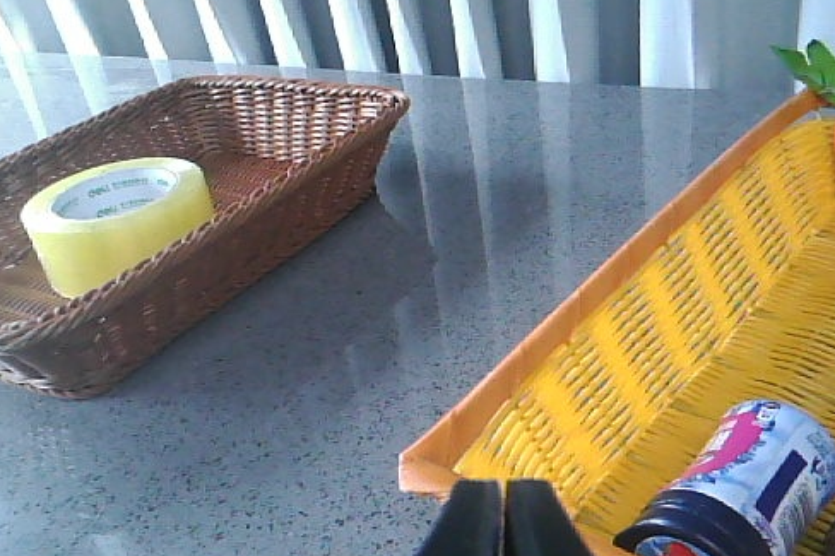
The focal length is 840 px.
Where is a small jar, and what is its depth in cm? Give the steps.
Pixel: (738, 495)
Edge pixels: (691, 465), (802, 535)
Apparent span = sqrt((802 - 691)**2 + (535 - 465)**2) = 131 px
Real span ~ 4.2 cm
Depth = focal length * real span / apparent span = 840 * 4.2 / 131 = 26.9 cm
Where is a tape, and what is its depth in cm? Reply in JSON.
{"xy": [115, 223], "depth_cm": 51.4}
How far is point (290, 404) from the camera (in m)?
0.44
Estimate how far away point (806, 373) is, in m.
0.40
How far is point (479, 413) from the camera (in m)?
0.30
